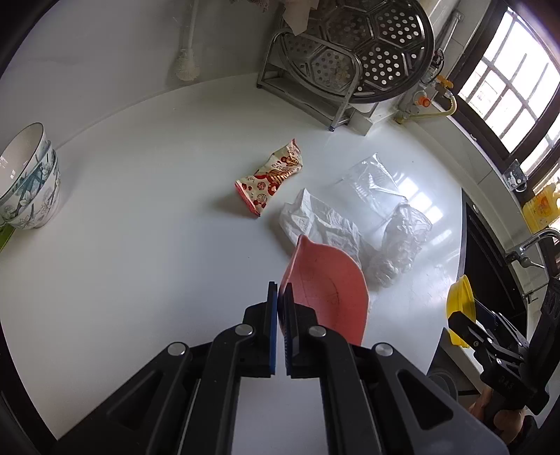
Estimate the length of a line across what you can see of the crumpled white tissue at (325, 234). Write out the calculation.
True size: about 10.4 cm
Endpoints: (284, 205), (359, 259)
Apparent size = sqrt((359 - 284)^2 + (259 - 205)^2) = 92 px
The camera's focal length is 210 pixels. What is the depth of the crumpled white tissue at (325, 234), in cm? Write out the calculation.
Distance = focal length * true size / apparent size = 210 * 10.4 / 92 = 23.7 cm
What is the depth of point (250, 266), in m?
0.21
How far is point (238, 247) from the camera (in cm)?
21.9
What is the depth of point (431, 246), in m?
0.31
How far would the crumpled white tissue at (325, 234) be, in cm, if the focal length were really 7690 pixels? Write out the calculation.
Distance = focal length * true size / apparent size = 7690 * 10.4 / 92 = 869.3 cm
